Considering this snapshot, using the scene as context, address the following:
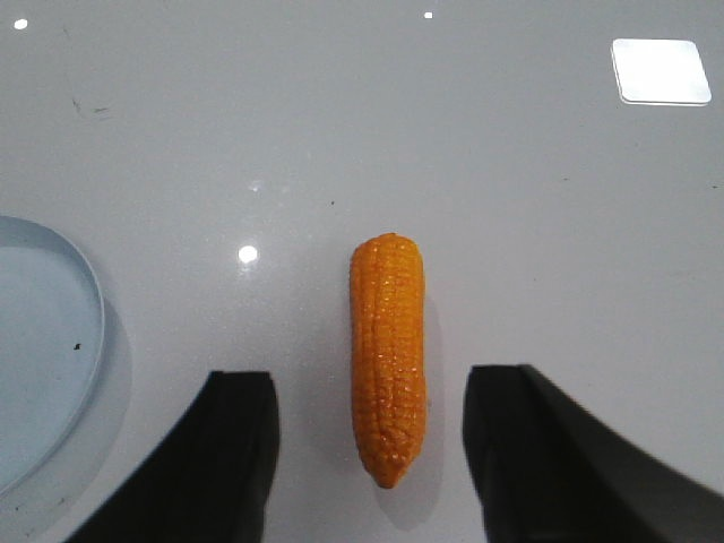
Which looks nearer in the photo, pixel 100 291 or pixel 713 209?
pixel 100 291

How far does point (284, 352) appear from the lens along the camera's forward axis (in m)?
0.334

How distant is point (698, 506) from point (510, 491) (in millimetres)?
24

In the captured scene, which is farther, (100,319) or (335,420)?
(100,319)

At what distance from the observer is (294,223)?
0.379 m

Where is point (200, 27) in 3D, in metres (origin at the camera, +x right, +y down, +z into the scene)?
(-0.135, -0.198, 0.481)

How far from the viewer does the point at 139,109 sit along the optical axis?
43.4 centimetres

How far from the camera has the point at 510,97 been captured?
0.431 m

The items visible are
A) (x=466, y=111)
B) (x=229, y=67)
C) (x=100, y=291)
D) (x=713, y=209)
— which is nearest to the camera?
(x=100, y=291)

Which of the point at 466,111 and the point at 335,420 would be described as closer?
the point at 335,420

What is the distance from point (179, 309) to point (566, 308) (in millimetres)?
239

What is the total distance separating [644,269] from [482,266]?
0.331 feet

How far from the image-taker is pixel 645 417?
31.0 centimetres

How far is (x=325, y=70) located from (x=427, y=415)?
11.17 inches

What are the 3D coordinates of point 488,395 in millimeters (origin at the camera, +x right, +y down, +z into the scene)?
(24, 25, 102)

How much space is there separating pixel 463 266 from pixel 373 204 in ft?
0.248

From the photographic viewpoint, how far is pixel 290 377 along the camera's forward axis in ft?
1.071

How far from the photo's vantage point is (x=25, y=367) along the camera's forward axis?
1.089 ft

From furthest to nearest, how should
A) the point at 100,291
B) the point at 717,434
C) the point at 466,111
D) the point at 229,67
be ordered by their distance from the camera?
the point at 229,67
the point at 466,111
the point at 100,291
the point at 717,434

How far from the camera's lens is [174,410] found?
1.045 feet

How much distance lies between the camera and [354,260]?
322 mm

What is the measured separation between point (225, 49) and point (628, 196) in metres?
0.333

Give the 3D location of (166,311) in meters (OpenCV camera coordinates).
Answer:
(-0.119, 0.033, 0.349)
